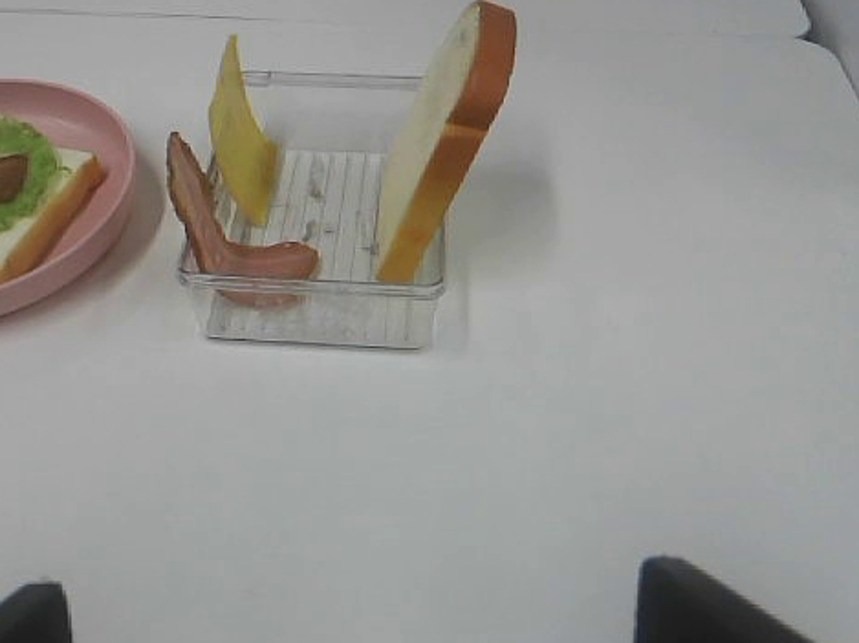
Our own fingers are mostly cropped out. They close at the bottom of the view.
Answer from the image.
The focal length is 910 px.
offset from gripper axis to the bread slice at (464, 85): right by 0.064 m, then up by 0.054 m
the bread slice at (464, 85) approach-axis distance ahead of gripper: 0.343 m
